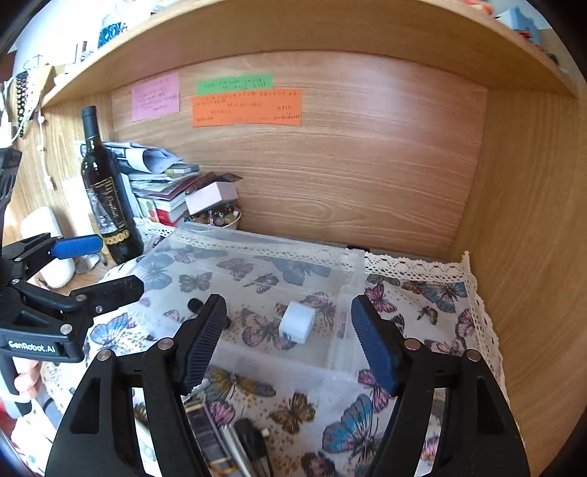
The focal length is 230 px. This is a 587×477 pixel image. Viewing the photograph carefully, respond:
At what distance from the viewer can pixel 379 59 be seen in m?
0.235

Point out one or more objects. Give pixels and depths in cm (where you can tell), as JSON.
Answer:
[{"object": "box", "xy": [352, 293]}, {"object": "wooden side wall", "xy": [531, 239]}, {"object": "cube", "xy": [298, 321], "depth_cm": 22.3}]

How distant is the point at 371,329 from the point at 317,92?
340mm

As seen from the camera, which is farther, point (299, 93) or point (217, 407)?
point (299, 93)

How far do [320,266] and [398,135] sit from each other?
24.5 centimetres

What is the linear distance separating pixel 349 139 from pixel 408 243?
22.2 centimetres

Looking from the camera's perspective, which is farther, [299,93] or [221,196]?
[221,196]

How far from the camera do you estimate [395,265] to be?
0.332m

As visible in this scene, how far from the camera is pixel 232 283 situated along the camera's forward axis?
1.031 ft

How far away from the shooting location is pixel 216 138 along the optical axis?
0.373 m

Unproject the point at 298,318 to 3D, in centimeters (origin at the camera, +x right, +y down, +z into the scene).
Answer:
(1.1, 7.8, 22.5)

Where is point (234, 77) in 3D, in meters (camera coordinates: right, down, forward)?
(-0.090, -0.279, 0.300)

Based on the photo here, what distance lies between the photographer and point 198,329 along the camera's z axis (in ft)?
0.268

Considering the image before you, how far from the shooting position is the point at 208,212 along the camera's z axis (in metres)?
0.384

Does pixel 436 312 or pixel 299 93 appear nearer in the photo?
pixel 436 312

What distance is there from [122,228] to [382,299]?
43.1 centimetres

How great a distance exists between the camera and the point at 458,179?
0.299 metres

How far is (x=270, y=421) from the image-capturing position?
0.163 m
